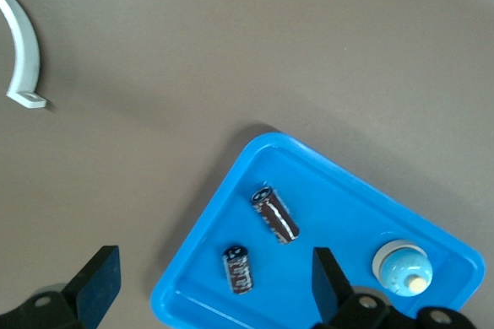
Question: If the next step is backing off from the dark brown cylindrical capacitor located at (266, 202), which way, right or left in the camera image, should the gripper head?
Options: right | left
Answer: left

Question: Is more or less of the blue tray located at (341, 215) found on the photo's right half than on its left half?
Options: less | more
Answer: more

